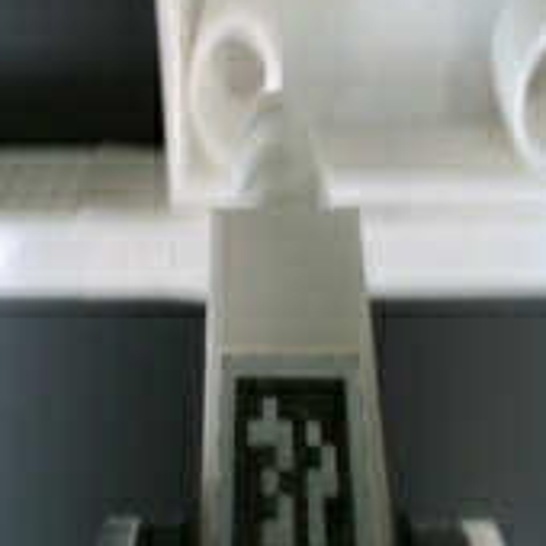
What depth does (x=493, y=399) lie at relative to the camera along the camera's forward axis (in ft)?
0.90

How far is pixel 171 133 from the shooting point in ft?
0.65

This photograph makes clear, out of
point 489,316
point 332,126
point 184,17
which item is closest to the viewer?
point 184,17

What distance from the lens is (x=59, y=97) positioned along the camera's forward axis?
0.725 ft

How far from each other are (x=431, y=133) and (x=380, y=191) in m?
0.03

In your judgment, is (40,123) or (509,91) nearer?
(509,91)

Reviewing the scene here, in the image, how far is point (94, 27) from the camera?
0.21 m

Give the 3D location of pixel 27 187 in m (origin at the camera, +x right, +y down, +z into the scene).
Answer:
(-0.103, -0.020, 0.212)

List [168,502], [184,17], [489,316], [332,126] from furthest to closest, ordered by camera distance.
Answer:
1. [168,502]
2. [489,316]
3. [332,126]
4. [184,17]

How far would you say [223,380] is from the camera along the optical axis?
8.1 centimetres

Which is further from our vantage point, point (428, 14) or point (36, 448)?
point (36, 448)

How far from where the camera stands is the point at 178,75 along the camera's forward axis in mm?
193

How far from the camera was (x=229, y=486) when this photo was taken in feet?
0.25

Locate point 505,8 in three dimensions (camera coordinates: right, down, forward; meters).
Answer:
(0.090, -0.058, 0.200)

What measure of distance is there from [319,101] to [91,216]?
3.90 inches

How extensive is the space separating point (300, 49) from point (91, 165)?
93mm

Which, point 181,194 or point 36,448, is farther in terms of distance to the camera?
point 36,448

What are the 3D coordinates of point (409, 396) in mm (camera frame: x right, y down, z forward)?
(73, 37, 274)

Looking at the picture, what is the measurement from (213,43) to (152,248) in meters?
0.05

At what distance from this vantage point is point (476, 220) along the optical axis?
0.20 meters

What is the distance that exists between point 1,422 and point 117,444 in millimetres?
63

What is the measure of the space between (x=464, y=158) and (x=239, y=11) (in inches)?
3.70

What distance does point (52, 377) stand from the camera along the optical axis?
0.27 m
